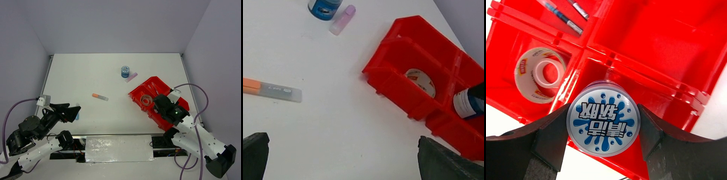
Does pixel (480, 146) appear deeper in the image than pixel (377, 0)? Reply YES or NO. NO
In this image, which is closer: pixel (359, 73) or pixel (445, 159)? Pixel (445, 159)
What's the z-distance of pixel (397, 85) from the camera? Report lengths in mm. 561 millimeters
depth of pixel (284, 31)
Report lengths in mm. 553 millimeters
